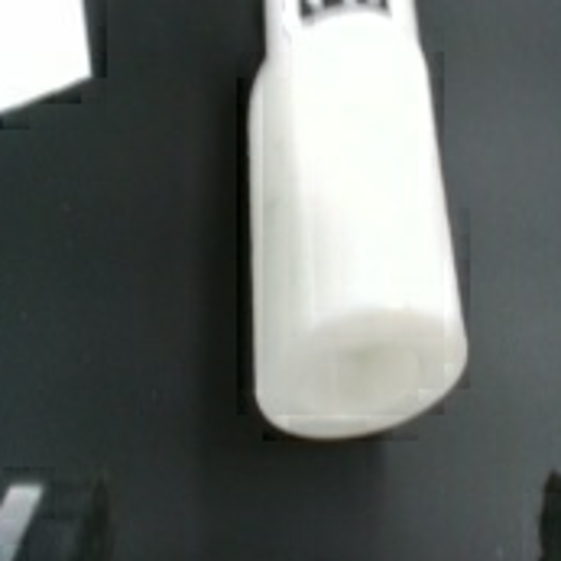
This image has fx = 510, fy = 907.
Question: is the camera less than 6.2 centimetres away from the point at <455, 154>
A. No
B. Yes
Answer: A.

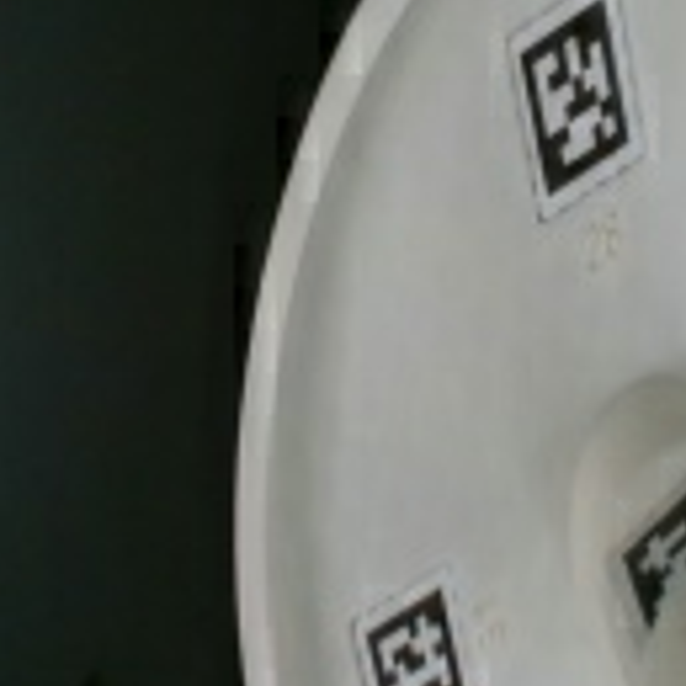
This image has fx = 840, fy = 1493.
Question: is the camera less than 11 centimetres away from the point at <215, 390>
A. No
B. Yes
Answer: A.

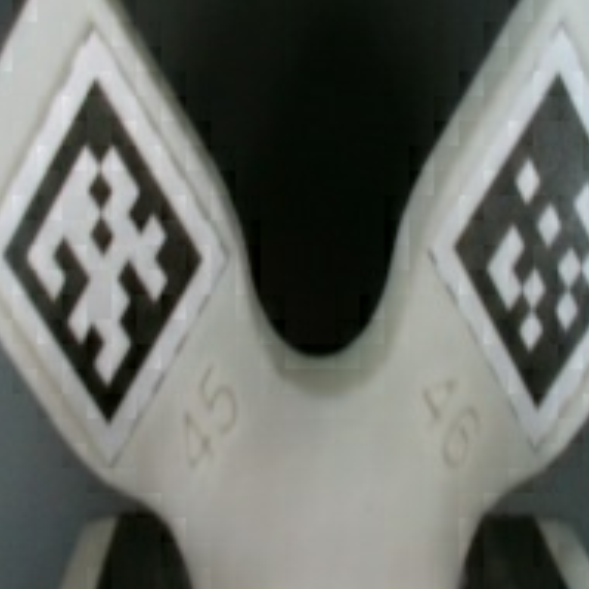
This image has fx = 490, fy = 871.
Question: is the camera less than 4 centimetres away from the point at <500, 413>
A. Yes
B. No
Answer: B.

